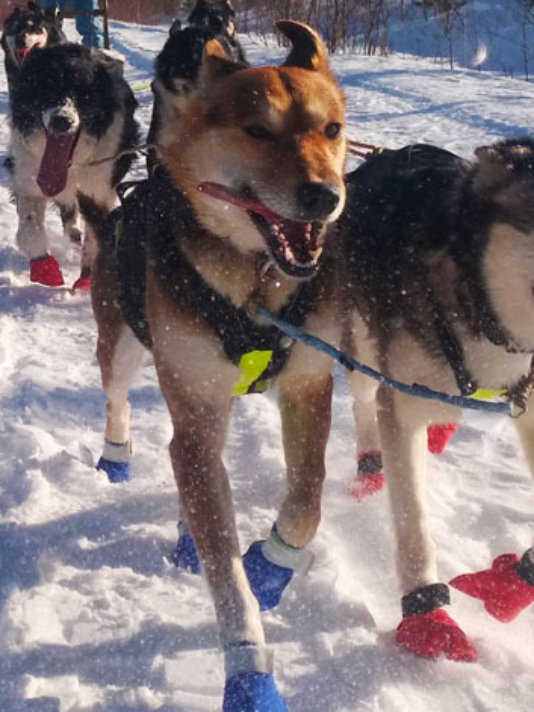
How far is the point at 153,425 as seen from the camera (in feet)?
11.4

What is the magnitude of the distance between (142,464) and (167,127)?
1.35m

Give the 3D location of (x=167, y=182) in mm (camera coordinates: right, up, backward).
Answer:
(-238, 417, -2258)

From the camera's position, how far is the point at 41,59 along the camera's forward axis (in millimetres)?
4585

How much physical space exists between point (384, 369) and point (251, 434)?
106cm

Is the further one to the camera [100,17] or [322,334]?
[100,17]

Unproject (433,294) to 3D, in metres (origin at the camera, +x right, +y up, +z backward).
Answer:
(0.40, 0.15, -2.25)

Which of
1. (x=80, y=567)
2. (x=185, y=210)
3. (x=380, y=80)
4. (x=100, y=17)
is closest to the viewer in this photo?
(x=185, y=210)

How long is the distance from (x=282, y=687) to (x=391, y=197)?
49.8 inches

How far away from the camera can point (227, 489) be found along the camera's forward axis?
219 cm

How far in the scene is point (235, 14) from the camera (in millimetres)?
3852

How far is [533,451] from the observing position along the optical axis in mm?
2359

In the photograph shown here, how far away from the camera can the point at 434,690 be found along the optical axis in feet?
6.90

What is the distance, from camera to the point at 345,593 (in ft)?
7.97

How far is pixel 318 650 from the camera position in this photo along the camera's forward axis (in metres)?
2.23

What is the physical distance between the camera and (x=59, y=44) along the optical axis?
4589 mm

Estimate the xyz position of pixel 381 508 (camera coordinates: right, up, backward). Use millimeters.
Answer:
(356, -474, -2884)

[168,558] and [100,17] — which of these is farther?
[100,17]

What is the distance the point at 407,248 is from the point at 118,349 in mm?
1035

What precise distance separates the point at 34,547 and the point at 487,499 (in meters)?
1.37

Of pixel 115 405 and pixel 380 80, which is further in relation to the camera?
pixel 380 80

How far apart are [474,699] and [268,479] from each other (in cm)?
115

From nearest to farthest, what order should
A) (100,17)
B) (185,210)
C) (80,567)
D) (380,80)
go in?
(185,210), (80,567), (100,17), (380,80)
